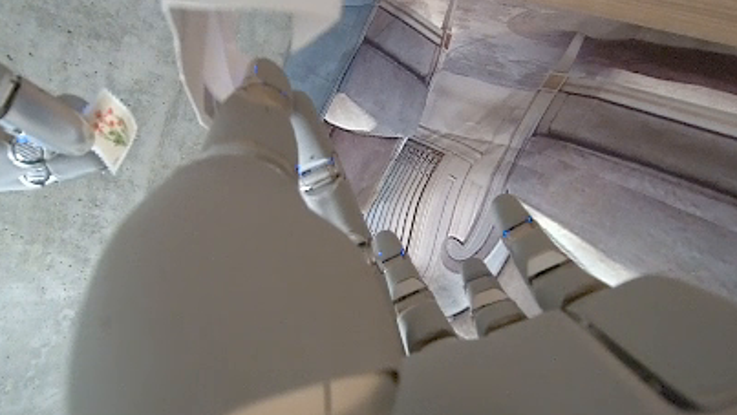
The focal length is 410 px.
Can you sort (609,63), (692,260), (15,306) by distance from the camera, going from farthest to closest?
(15,306) → (609,63) → (692,260)

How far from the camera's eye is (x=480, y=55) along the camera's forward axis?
0.596 metres

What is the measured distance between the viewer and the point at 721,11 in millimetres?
353

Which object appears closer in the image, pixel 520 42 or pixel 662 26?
pixel 662 26

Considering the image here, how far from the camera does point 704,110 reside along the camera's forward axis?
0.396 m

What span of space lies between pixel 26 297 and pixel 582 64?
3.449 feet

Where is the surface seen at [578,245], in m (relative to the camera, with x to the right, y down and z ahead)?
(0.230, 0.040, 0.445)

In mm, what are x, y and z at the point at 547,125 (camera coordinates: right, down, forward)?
(212, -88, 492)

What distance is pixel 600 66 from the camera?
476 millimetres

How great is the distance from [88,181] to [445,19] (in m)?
0.717

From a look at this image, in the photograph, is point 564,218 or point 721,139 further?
point 564,218

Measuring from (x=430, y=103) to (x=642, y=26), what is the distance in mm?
281

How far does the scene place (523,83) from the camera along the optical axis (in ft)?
1.774

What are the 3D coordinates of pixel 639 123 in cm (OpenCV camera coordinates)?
(27.7, -7.8, 42.7)

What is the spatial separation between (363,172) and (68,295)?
690mm

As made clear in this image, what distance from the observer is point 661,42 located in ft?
1.442

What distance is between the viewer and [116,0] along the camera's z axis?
720 millimetres

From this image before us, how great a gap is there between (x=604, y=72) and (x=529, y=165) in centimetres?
12.0

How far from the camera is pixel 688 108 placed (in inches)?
15.91

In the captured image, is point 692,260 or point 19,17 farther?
point 19,17

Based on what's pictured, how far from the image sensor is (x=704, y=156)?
38.4 centimetres

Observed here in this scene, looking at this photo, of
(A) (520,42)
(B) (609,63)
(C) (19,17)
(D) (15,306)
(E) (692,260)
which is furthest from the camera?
(D) (15,306)
